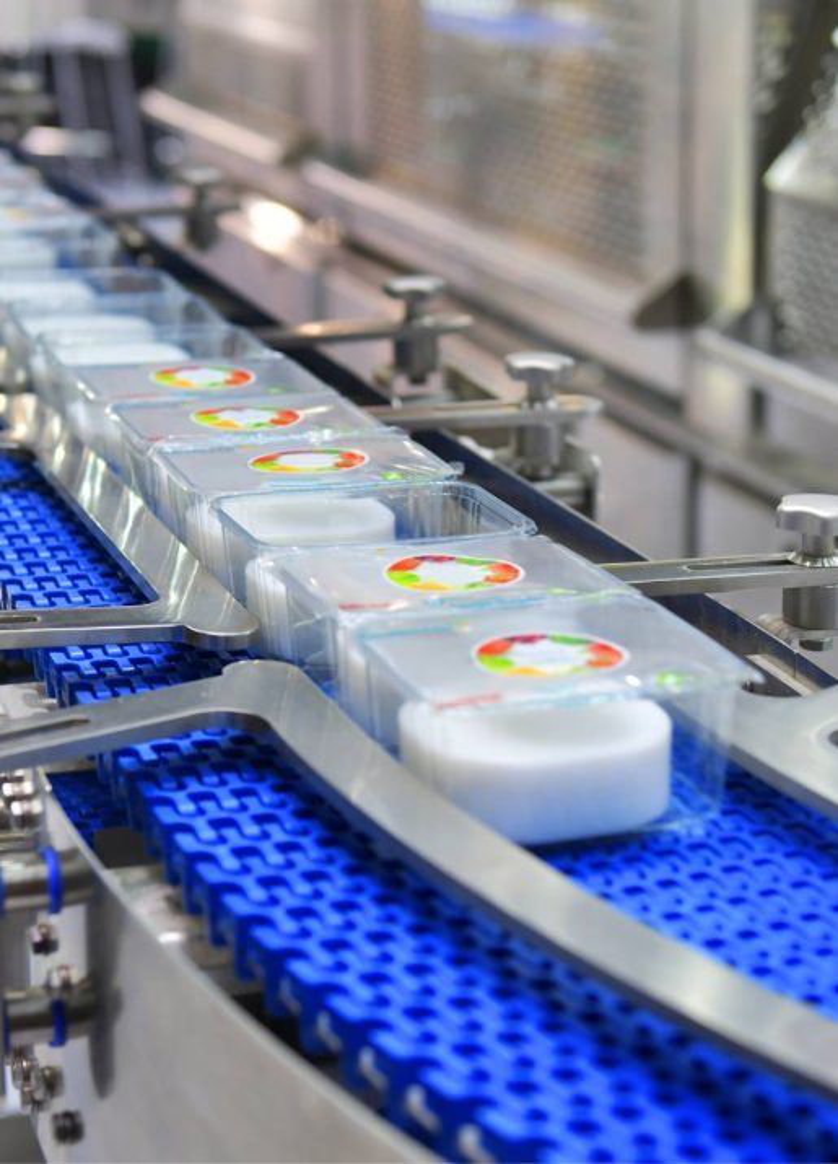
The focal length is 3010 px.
Compare the metal clamp at [524, 425] with the clear plastic package at [557, 713]: which one is closer to the camera?
=> The clear plastic package.
Need the colorful circular label at [547, 655]'s length.
=> About 5.8 cm.
From the image, estimate how long the clear plastic package at [557, 713] really is.
=> About 13.5 cm.
Give me the longest visible dimension of the white product block at [545, 765].
=> About 9.9 cm.
